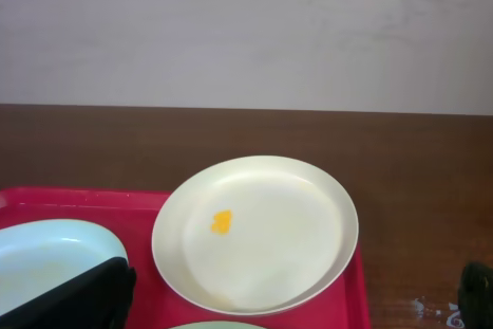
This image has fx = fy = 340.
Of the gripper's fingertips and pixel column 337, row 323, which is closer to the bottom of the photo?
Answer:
pixel column 337, row 323
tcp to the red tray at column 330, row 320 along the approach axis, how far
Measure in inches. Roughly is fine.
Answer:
approximately 5 in
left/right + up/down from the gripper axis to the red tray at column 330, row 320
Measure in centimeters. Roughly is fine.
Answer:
3 cm to the right, then 16 cm down
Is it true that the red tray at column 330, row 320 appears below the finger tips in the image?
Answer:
yes
